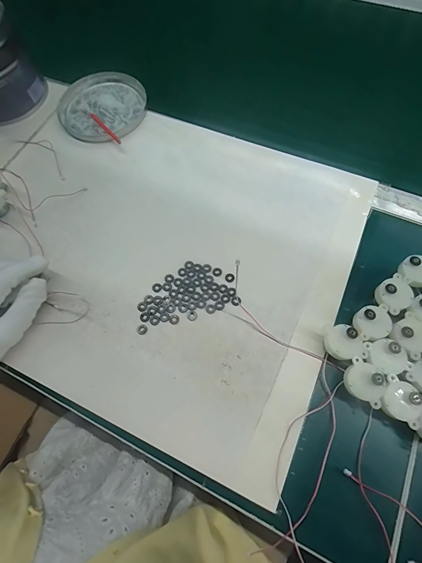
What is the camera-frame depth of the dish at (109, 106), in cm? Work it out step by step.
Edges: (57, 107), (146, 107)
Actual size across the view ≈ 13.2 cm
Size in pixels = 146 − 57 = 89 px
Focal length ≈ 290 px
Distance = focal length × actual size / size in pixels = 290 × 13.2 / 89 = 43.0 cm
